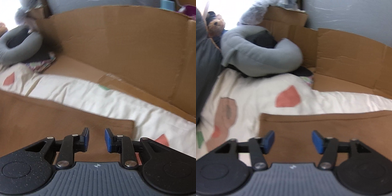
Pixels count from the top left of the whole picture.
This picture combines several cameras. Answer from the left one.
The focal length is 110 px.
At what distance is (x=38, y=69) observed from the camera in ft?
1.497

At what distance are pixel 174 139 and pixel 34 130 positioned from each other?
31.6 centimetres

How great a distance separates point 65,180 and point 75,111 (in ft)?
0.733

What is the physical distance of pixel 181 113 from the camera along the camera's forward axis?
0.763ft

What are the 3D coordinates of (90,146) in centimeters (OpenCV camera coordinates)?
(-1.4, 9.2, 20.5)

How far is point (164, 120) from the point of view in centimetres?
21.5

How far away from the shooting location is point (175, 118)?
210 millimetres

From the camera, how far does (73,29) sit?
14.25 inches

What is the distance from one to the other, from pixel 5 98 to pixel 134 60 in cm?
45.7

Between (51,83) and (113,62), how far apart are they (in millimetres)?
211

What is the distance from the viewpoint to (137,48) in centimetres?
23.7

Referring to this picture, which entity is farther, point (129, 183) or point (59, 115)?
point (59, 115)

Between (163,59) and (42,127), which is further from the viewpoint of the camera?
(42,127)

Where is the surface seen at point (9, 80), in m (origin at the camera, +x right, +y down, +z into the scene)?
(-0.368, -0.080, 0.376)

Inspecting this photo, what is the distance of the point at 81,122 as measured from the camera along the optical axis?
243mm

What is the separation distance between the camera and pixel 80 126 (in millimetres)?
237

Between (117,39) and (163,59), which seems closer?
(163,59)
